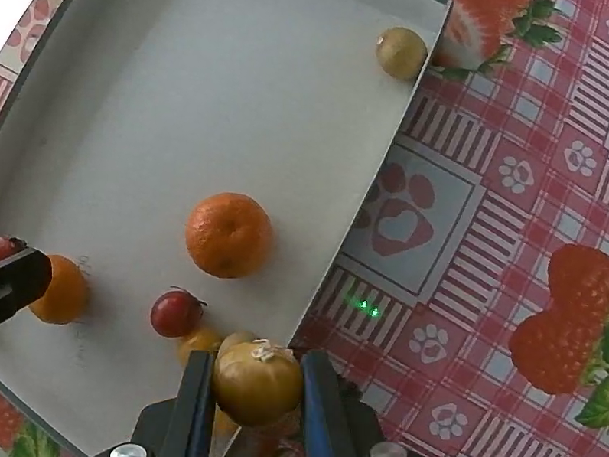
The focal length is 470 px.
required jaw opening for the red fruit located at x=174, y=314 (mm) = 25
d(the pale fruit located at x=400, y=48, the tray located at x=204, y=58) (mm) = 115
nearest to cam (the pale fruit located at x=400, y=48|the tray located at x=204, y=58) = pale fruit
